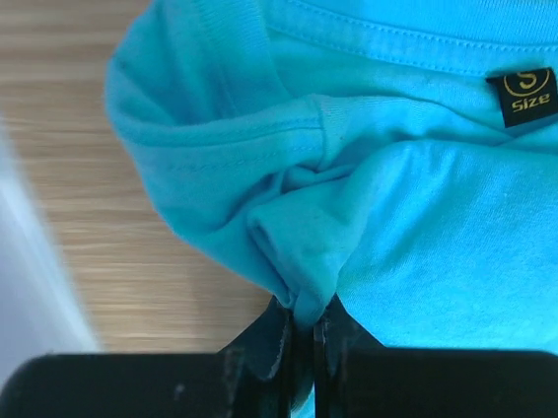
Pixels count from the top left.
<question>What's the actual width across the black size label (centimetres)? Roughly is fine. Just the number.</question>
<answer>2</answer>
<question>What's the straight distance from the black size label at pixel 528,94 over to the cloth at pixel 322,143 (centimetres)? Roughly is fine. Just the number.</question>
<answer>7</answer>
